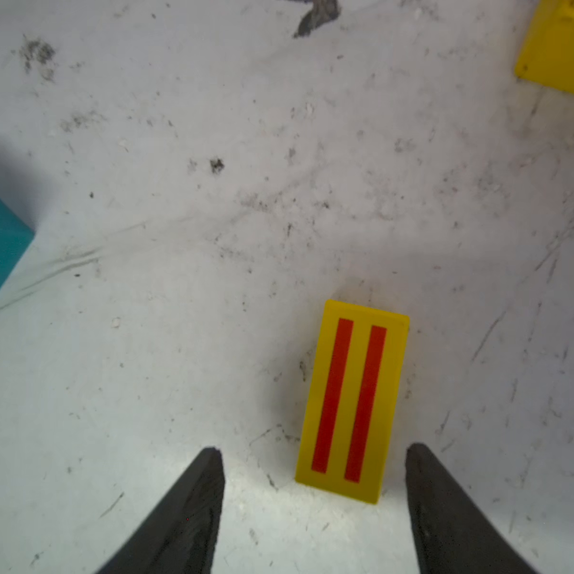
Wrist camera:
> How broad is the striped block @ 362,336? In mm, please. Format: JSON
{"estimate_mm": 28}
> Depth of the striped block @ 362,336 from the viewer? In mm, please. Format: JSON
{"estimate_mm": 107}
